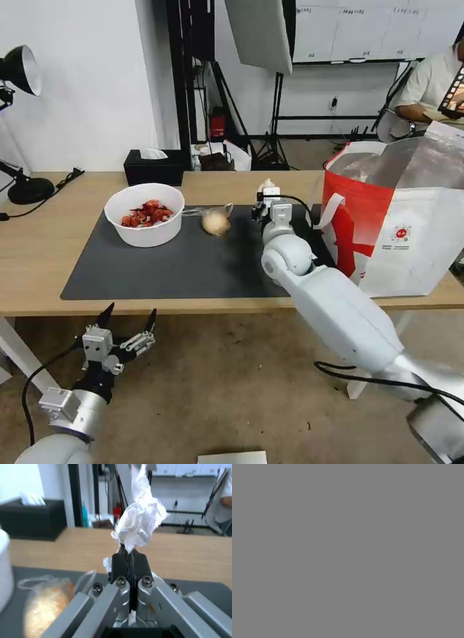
For this image, determine the depth of pixel (119, 558). Answer: 12.7 cm.
For this image, determine the depth of pixel (157, 477). Answer: 247.6 cm.
For this image, determine the depth of the crumpled white tissue at (139, 519). Answer: 11.7 cm.
For this image, determine the depth of pixel (22, 575). Answer: 30.3 cm.
